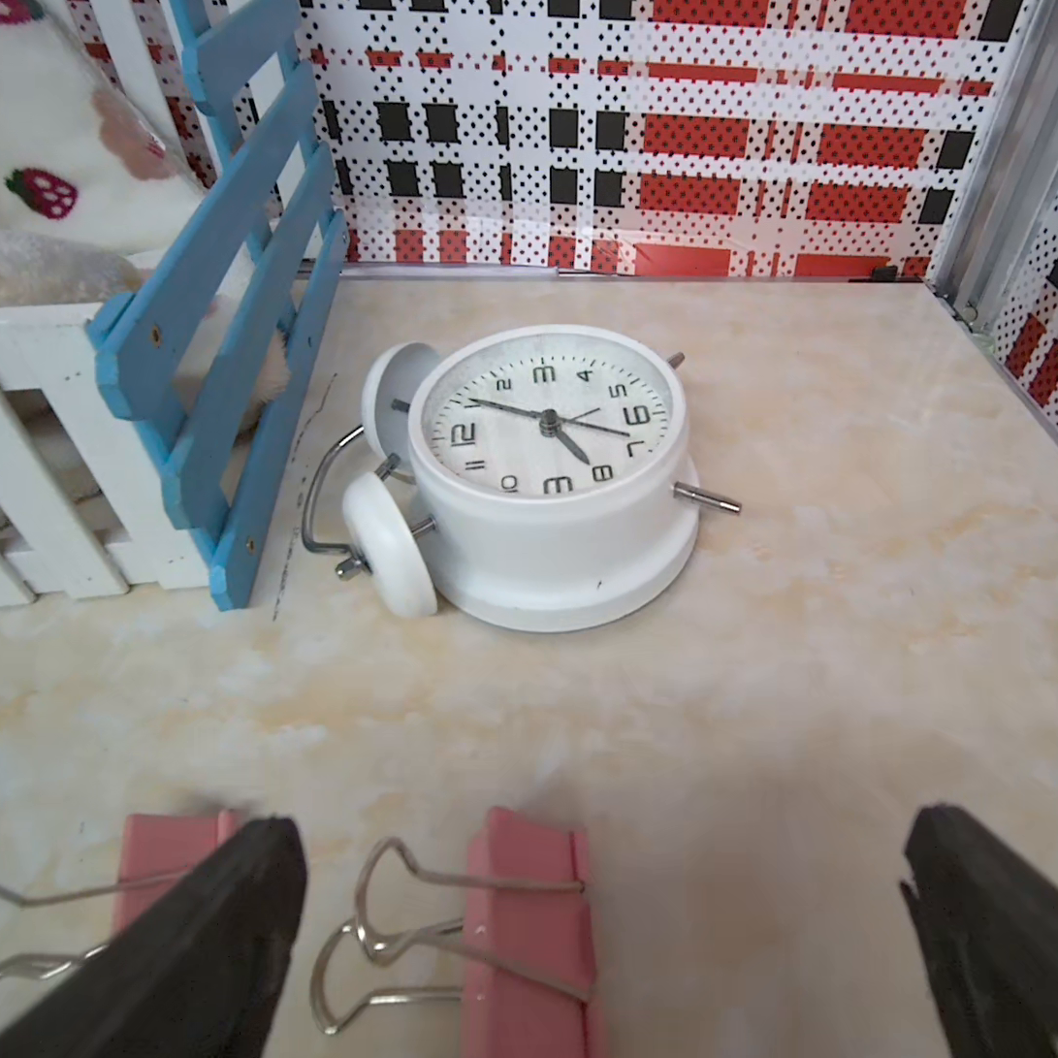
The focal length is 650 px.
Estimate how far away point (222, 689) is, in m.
0.214
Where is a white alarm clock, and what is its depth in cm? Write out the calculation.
Pixel: (535, 427)
Opposite edges: (521, 329), (521, 629)
Span in the image = 629 - 329 = 300 px
Physical span ≈ 11.4 cm
Distance = focal length · physical span / span in the image = 650 · 11.4 / 300 = 24.7 cm
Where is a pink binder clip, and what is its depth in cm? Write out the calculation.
Pixel: (529, 980)
Opposite edges: (323, 945), (592, 945)
Span in the image = 592 - 323 = 269 px
Physical span ≈ 6.9 cm
Distance = focal length · physical span / span in the image = 650 · 6.9 / 269 = 16.7 cm
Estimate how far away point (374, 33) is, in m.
0.370
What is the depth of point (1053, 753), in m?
0.208
